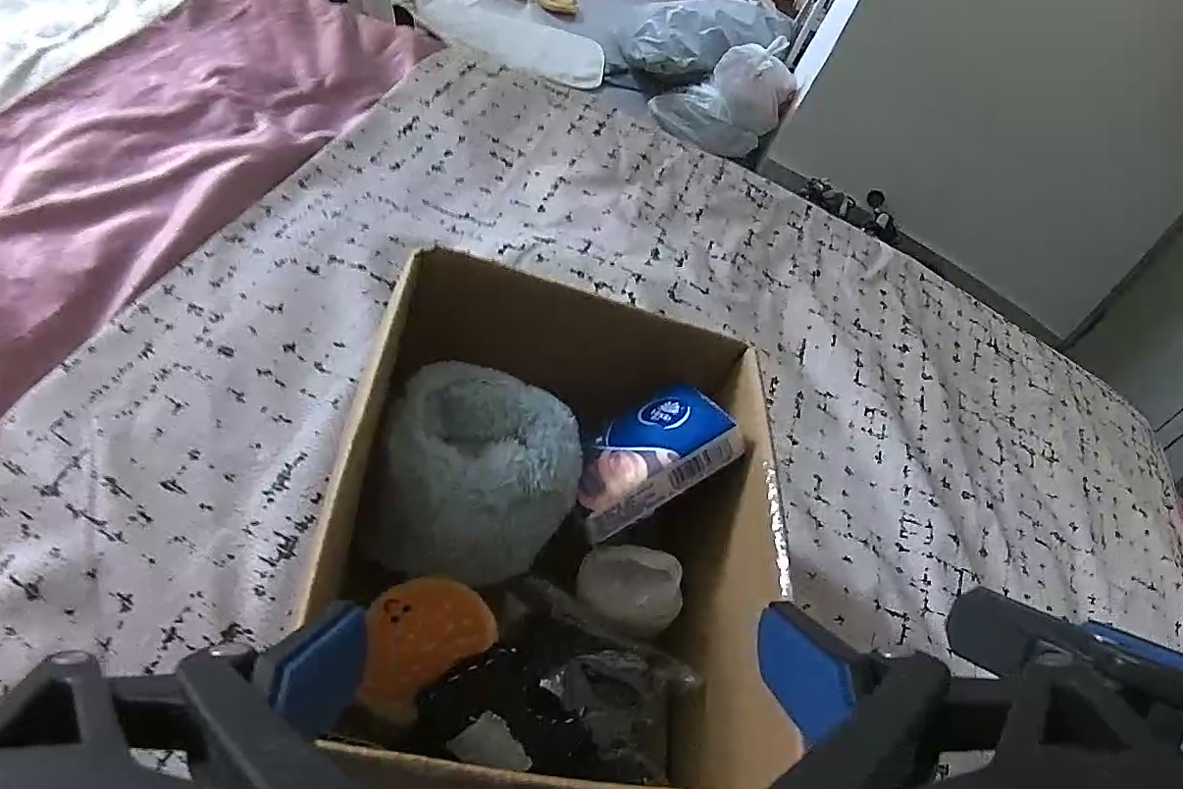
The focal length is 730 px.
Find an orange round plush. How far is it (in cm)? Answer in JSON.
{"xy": [429, 643], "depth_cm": 23.9}
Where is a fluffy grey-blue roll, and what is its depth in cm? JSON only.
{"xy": [478, 461], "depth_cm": 25.3}
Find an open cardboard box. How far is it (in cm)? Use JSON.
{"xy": [733, 569], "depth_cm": 26.9}
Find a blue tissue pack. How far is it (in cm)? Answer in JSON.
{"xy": [659, 447], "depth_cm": 28.0}
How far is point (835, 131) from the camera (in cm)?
137.4
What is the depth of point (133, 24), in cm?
49.1
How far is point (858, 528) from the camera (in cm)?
39.7
